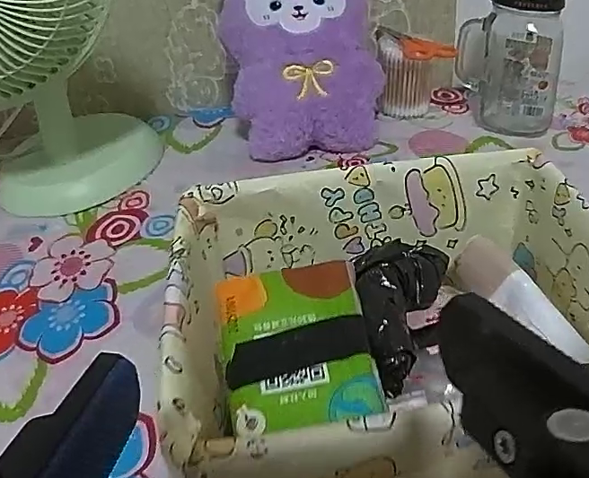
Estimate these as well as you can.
What's the front-to-back distance from the spot at pixel (403, 358) to the spot at pixel (43, 352), relative to the camera?
Answer:
113 mm
What's the front-to-back distance from the spot at pixel (176, 433) to the spot at pixel (10, 106), relative to the camera?
Answer:
226 mm
What's the front-to-back distance from the spot at pixel (582, 228) to the spot at pixel (295, 213), relative to the camera?
Answer:
47 mm
Measure the spot at pixel (43, 352) to the spot at pixel (10, 106), straight line.
Answer:
197 mm
Where along the depth axis is the spot at pixel (486, 274), counting from the camera?
Answer:
267 mm
